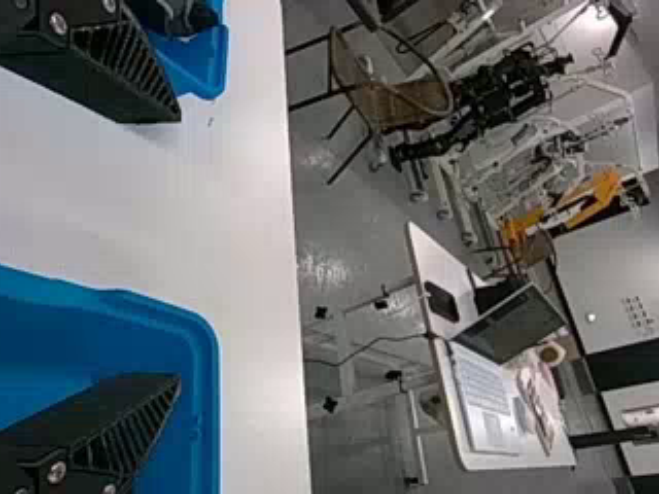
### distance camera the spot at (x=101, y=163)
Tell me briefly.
About 0.37m.

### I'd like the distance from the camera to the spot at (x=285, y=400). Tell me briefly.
0.45m from the camera.

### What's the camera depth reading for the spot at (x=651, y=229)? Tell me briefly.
6.71m.

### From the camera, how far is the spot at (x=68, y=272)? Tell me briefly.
The camera is 0.32m from the spot at (x=68, y=272).

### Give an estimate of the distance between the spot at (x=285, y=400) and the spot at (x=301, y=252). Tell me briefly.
Estimated: 1.60m.

